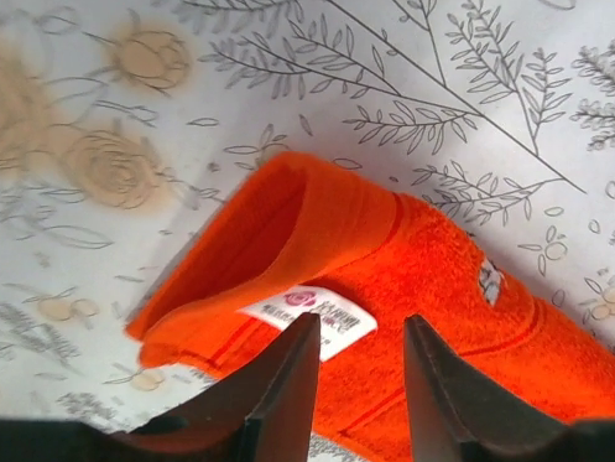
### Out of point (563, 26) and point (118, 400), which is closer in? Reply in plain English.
Of point (563, 26) and point (118, 400), the camera is closer to point (563, 26).

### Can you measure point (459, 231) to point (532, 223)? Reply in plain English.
The 3D distance between point (459, 231) and point (532, 223) comes to 2.9 centimeters.

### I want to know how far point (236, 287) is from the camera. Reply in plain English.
By my estimate, point (236, 287) is 18.2 centimeters from the camera.

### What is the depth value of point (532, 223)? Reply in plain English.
In camera coordinates, point (532, 223) has a depth of 18.2 centimeters.

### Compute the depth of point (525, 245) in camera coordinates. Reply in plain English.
The camera is separated from point (525, 245) by 18.7 centimeters.

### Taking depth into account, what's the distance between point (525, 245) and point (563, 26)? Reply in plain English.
Point (525, 245) and point (563, 26) sit about 7.6 centimeters from each other.

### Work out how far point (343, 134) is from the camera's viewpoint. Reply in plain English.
In this image, the depth of point (343, 134) is roughly 16.7 centimeters.

